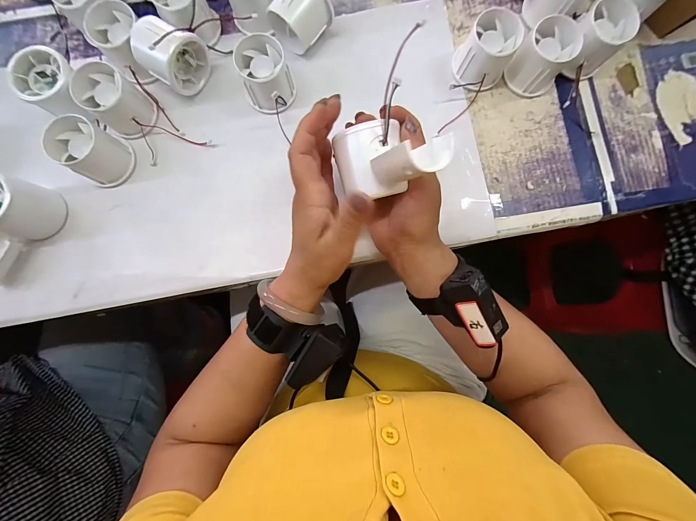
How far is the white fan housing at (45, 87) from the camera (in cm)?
31.0
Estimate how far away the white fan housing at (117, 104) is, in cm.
30.8
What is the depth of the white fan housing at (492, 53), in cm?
31.4
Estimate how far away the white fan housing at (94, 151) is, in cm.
30.4
